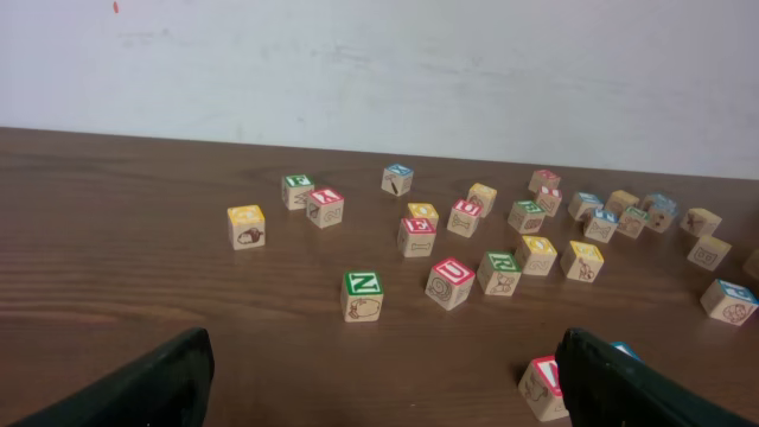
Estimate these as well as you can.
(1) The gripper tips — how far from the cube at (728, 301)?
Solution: 17.7 inches.
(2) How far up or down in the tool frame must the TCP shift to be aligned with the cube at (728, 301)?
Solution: 6.8 inches down.
